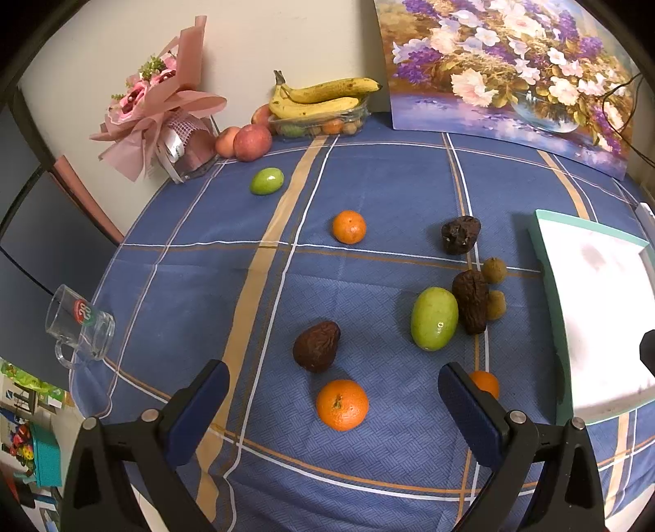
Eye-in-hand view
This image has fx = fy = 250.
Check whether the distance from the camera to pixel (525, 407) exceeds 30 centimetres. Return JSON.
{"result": false}

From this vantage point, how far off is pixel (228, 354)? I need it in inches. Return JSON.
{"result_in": 8.9}

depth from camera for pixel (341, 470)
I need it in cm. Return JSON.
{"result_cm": 15.6}

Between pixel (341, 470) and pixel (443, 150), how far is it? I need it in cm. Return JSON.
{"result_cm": 42.5}

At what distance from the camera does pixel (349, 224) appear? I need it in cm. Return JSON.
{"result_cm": 24.7}

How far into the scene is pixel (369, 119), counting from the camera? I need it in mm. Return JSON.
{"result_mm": 422}

